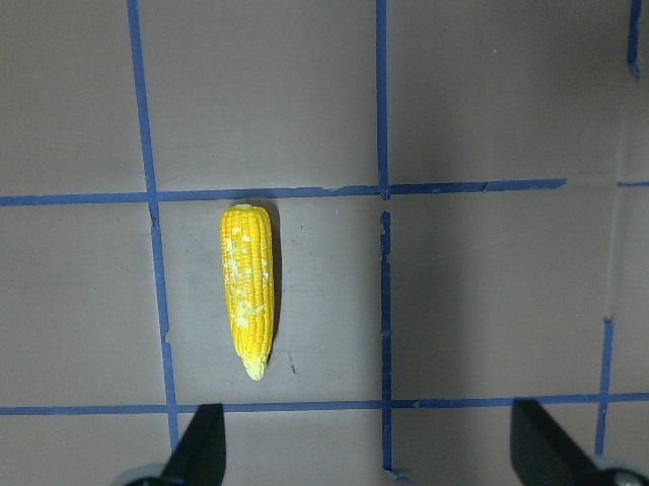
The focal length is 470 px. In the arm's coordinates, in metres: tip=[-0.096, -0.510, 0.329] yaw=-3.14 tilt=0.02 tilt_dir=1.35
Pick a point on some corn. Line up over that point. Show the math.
Corn: at (246, 243)
Where the gripper would land: (342, 257)
Error right in the picture: about -0.090 m
Error up in the picture: about 0.023 m
Picture right, in the arm's axes = (cos(yaw), sin(yaw)) = (cos(-3.14), sin(-3.14)) = (-1.000, -0.002)
Picture up, in the arm's axes = (-sin(yaw), cos(yaw)) = (0.002, -1.000)
Move = error right * picture right + error up * picture up = -0.090 * (-1.000, -0.002) + 0.023 * (0.002, -1.000) = (0.090, -0.023) m
Target = tip + move = (-0.096, -0.510) + (0.090, -0.023) = (-0.006, -0.533) m
Distance to move = sqrt(0.090^2 + (-0.023)^2) = 0.093 m
Lined up before the move (within 0.02 m)? 0.093 >= 0.02, so no
